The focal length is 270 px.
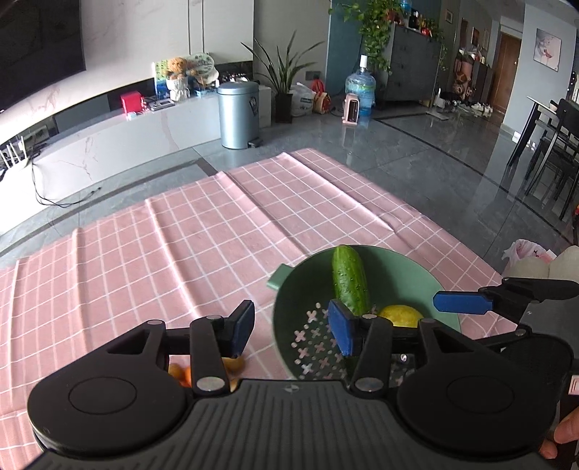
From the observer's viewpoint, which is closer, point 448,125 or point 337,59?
point 337,59

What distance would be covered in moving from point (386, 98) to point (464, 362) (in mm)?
2917

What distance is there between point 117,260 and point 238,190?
266 mm

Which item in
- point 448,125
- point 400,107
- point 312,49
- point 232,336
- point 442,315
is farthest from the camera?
point 400,107

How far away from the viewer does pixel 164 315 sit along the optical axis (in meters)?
0.319

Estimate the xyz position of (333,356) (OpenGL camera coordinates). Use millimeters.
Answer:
(49, -134, -293)

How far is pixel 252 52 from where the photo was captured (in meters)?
1.649

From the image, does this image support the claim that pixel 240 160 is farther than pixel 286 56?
No

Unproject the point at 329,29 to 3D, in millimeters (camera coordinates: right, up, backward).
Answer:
(347, 1901, -1847)

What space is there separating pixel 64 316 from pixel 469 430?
0.466 metres

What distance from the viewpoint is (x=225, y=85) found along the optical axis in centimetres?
138.9

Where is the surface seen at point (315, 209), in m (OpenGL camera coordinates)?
(0.046, 0.058, -0.491)

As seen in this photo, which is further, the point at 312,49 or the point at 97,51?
the point at 312,49

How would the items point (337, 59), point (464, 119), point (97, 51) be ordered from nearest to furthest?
point (97, 51), point (337, 59), point (464, 119)

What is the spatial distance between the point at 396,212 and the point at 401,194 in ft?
2.963

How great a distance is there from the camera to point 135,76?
1.277 metres

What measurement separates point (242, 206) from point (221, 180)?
107 mm

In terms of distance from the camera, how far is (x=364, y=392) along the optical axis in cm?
5.7

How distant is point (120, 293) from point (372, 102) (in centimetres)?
249.0

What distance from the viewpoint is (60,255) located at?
37.7cm

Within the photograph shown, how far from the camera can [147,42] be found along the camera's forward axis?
1162 millimetres

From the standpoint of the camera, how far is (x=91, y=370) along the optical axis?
0.053 m

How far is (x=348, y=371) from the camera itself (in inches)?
10.49
